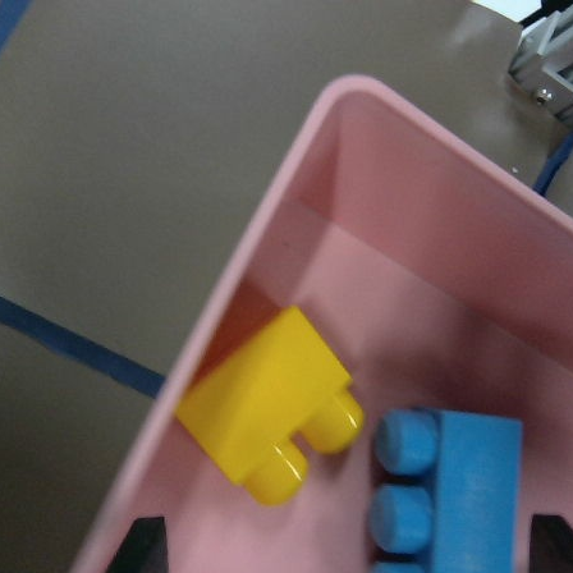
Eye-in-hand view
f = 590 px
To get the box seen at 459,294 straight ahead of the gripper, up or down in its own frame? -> Move the gripper up.
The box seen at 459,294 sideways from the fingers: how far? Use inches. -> 2.5 in right, approximately.
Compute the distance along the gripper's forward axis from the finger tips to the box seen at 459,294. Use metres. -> I'd say 0.142 m.
